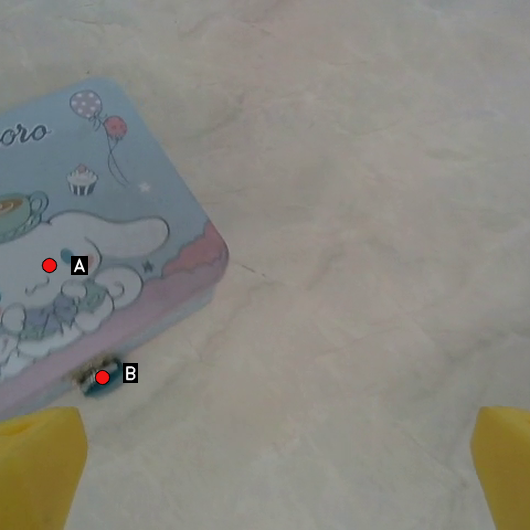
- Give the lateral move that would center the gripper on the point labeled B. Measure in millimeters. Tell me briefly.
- Approximately 90 mm left.
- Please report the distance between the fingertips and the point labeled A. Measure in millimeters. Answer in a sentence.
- The gap is 153 mm.
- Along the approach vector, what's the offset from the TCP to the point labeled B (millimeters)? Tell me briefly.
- Still 108 mm.
